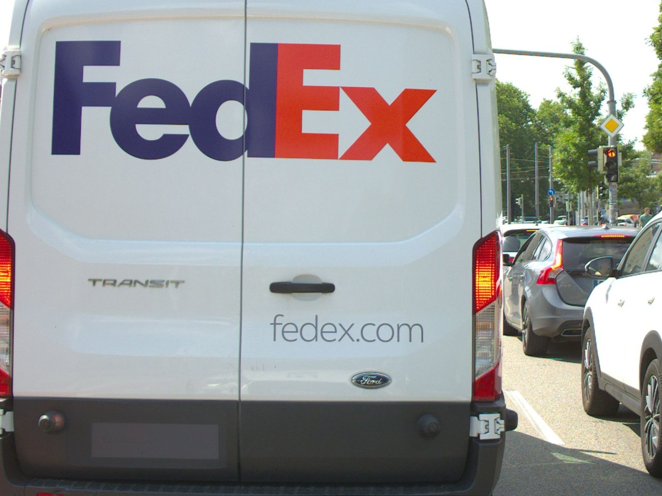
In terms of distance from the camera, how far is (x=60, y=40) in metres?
5.27

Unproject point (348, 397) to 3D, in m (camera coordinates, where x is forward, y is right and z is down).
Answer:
(5.14, 0.06, 0.54)

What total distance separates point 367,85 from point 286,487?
149 centimetres

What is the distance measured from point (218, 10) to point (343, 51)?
0.49 m

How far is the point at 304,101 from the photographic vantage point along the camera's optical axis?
206 inches

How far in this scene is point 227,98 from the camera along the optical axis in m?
5.20

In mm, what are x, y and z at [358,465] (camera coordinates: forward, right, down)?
(5109, 98, 780)

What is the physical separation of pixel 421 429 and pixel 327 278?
2.10 ft

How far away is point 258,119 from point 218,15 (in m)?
0.41

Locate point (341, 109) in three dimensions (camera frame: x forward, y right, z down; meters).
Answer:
(5.20, 0.04, -0.50)

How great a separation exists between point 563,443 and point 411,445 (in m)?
4.87

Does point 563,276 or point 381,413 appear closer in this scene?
point 381,413

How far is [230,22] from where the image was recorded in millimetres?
5244

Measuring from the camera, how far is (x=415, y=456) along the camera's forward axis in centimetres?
518

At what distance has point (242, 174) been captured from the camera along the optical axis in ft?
17.1

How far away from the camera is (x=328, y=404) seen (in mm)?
5127

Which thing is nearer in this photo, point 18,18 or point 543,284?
point 18,18

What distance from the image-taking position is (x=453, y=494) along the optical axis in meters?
5.03

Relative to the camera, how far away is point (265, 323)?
5144 mm

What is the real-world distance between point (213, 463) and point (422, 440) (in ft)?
2.54

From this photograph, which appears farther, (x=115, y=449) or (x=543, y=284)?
(x=543, y=284)
